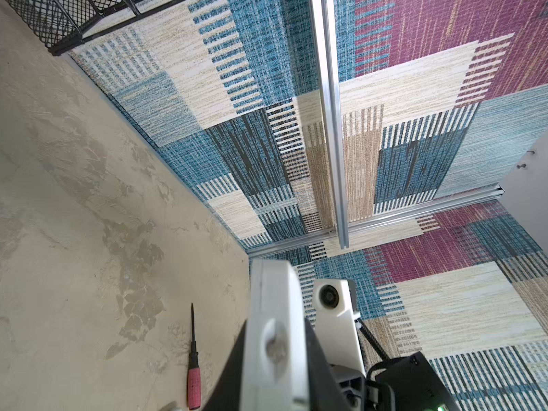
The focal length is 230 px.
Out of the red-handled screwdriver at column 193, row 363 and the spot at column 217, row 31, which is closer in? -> the spot at column 217, row 31
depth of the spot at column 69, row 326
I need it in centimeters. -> 26.4 cm
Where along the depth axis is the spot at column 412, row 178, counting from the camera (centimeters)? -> 71.9 cm
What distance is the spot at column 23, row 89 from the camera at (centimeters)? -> 27.0 cm
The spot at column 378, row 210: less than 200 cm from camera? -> yes
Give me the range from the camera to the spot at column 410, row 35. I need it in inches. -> 15.5 in
